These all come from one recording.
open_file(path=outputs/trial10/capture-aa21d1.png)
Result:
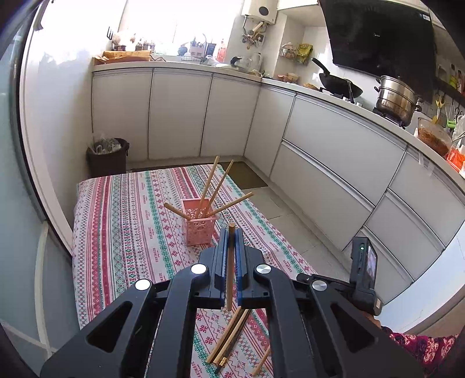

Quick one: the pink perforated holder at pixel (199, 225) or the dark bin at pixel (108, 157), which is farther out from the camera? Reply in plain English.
From the camera's viewpoint, the farther of the dark bin at pixel (108, 157) and the pink perforated holder at pixel (199, 225) is the dark bin.
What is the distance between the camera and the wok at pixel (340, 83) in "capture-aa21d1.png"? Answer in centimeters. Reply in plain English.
The wok at pixel (340, 83) in "capture-aa21d1.png" appears at a camera distance of 80.0 centimeters.
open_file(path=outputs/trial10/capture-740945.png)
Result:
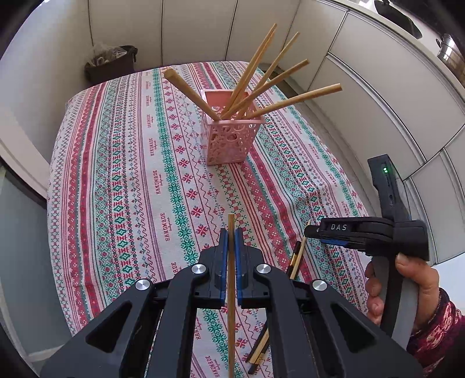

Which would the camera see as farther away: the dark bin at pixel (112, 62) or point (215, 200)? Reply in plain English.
For the dark bin at pixel (112, 62) versus point (215, 200), the deeper object is the dark bin at pixel (112, 62).
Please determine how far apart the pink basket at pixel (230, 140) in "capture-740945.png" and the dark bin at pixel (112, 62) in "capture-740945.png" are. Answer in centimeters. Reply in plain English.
Straight-line distance, the pink basket at pixel (230, 140) in "capture-740945.png" to the dark bin at pixel (112, 62) in "capture-740945.png": 73.4 centimeters.
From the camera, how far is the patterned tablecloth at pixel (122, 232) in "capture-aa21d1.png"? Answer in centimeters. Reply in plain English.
The patterned tablecloth at pixel (122, 232) in "capture-aa21d1.png" appears at a camera distance of 40.5 centimeters.
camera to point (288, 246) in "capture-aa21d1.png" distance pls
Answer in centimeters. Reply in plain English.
Relative to the camera, point (288, 246) in "capture-aa21d1.png" sits at a depth of 49.1 centimeters.
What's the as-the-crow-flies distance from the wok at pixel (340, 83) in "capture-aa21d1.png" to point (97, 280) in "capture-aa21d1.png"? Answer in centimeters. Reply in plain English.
Taking depth into account, the wok at pixel (340, 83) in "capture-aa21d1.png" and point (97, 280) in "capture-aa21d1.png" are 138.3 centimeters apart.
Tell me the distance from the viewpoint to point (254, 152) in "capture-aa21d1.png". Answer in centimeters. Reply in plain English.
Point (254, 152) in "capture-aa21d1.png" is at a depth of 140.9 centimeters.
